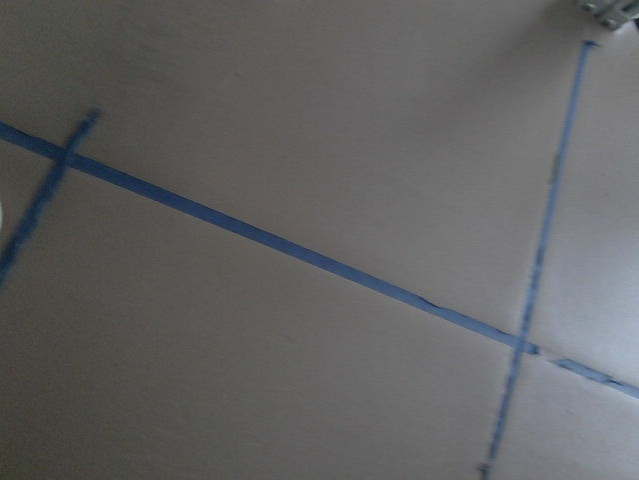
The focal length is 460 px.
Of the point at (634, 57) and the point at (223, 91), the shallower in depth is the point at (223, 91).
The distance from the camera to the point at (96, 266) is 29.2 centimetres.
The point at (441, 53) is more remote from the camera than the point at (310, 272) by 7.2 centimetres.
From the look of it, the point at (171, 217) is 31.3 centimetres from the camera.
From where the picture was taken, the point at (392, 455) is about 33.9 centimetres away.
